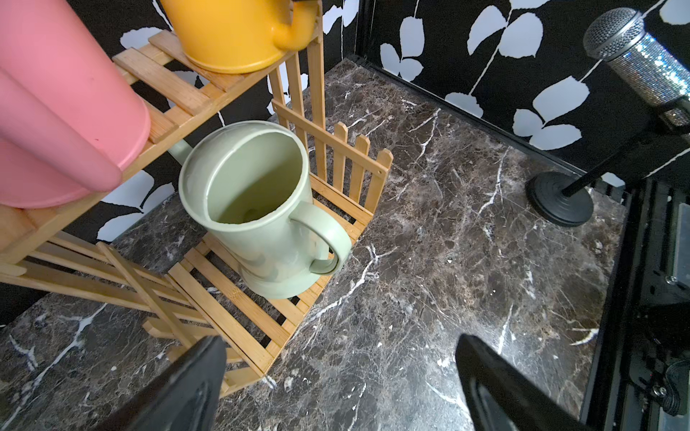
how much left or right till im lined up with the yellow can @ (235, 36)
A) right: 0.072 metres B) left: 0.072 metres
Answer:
B) left: 0.072 metres
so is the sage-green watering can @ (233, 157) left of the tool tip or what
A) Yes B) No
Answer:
A) Yes
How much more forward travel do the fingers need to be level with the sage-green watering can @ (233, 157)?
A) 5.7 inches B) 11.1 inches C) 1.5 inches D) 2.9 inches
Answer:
A) 5.7 inches
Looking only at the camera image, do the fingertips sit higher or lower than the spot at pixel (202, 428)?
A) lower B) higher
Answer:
B) higher
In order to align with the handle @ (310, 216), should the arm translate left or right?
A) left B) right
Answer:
A) left
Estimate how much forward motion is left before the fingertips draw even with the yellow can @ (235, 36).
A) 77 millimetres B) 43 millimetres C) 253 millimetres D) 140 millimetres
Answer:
D) 140 millimetres
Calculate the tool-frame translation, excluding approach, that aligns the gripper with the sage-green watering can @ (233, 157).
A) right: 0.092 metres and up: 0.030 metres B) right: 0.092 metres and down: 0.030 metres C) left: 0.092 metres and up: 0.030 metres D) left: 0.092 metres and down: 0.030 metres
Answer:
C) left: 0.092 metres and up: 0.030 metres
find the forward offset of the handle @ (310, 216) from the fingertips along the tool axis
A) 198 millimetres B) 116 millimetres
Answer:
B) 116 millimetres
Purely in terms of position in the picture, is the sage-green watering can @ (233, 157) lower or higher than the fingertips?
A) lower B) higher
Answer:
B) higher
